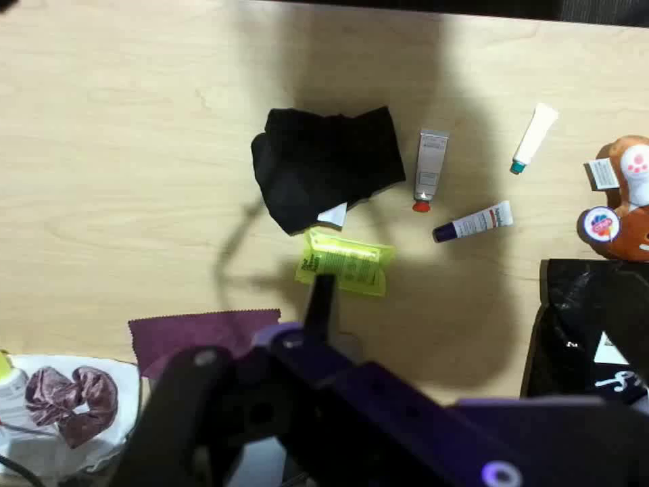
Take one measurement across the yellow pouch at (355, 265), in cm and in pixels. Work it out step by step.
Real size ≈ 8.7 cm
Edge pixels: (303, 254), (384, 272)
Size in pixels = √((384 - 303)² + (272 - 254)²) = 83 px
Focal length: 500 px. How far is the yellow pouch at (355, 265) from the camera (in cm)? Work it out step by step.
Distance from the camera = focal length · real size / size in pixels = 500 · 8.7 / 83 = 52.4 cm
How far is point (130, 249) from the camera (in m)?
0.52
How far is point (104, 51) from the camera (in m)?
0.46
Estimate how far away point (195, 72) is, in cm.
46.8
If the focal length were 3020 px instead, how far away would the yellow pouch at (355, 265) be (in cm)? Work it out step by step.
Distance from the camera = focal length · real size / size in pixels = 3020 · 8.7 / 83 = 316.6 cm
